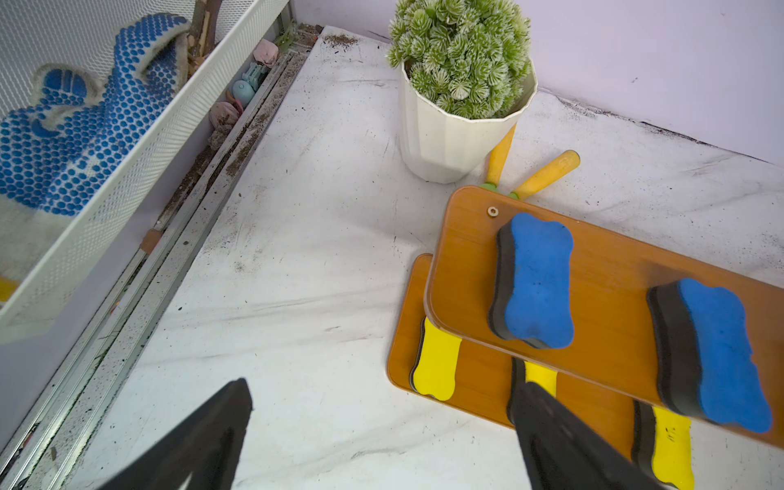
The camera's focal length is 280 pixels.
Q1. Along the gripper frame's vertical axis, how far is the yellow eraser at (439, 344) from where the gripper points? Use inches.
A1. down 4.5 inches

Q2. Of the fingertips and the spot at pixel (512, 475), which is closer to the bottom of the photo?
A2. the spot at pixel (512, 475)

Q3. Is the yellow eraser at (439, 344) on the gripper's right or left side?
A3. right

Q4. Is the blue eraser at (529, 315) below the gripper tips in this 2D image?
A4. no

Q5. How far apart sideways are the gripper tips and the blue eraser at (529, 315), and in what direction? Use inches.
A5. right 3.0 inches

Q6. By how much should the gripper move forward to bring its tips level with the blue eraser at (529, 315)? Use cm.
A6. approx. 5.0 centimetres

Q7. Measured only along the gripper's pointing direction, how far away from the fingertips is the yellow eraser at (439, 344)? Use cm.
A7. approx. 13.3 centimetres

